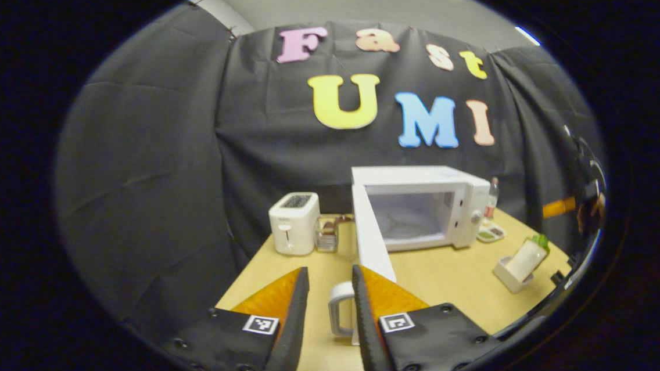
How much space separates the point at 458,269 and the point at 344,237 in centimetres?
44.2

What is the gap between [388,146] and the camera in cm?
84.4

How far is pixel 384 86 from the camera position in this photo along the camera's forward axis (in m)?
0.80

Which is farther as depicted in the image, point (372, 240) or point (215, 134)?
point (215, 134)

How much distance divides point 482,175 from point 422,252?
29.28 inches

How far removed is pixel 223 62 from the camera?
0.68m

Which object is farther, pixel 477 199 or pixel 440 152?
pixel 440 152

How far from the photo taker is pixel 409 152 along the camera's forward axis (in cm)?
84.8

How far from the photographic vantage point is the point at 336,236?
590mm

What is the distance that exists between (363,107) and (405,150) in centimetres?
30.9

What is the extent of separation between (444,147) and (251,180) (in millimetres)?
1020

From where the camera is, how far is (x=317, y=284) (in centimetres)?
43.2

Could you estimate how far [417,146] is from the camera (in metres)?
0.84

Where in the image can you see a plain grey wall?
(362,4)

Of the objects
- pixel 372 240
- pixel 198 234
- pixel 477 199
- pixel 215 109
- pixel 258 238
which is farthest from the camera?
pixel 258 238

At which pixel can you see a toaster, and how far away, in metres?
(294,223), 0.532 metres

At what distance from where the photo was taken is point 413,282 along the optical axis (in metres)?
0.40

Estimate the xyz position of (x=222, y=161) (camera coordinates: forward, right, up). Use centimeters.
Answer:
(80.6, -53.5, 13.6)

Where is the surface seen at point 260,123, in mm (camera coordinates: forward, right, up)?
(793, -328, 336)
